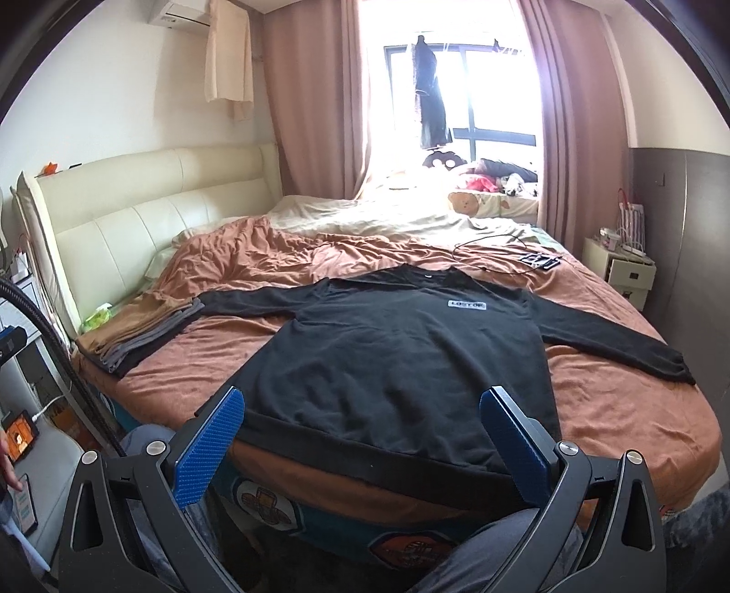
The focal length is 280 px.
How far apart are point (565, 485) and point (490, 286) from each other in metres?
0.564

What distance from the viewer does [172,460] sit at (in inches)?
2.53

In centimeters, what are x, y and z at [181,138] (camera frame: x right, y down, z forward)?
(-83.9, -79.8, 98.9)

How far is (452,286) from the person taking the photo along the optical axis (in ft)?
1.914

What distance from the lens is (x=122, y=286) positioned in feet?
2.577

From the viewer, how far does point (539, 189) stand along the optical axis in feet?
4.628

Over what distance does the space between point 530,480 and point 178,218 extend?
1326mm

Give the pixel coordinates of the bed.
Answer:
[615, 411]

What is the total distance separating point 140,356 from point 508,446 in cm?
48.1

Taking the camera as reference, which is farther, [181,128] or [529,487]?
[181,128]

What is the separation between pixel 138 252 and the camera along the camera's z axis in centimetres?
82.8

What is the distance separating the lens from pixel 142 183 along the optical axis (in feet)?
2.705

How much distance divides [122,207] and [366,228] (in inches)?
37.21

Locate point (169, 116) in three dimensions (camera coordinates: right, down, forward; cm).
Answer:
(-87.8, -88.7, 88.3)

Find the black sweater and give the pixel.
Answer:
(401, 361)

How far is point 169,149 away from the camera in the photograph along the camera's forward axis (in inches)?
36.74

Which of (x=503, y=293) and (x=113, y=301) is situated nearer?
(x=503, y=293)

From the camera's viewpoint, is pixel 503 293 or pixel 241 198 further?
pixel 241 198

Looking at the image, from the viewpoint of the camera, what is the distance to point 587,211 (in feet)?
4.514
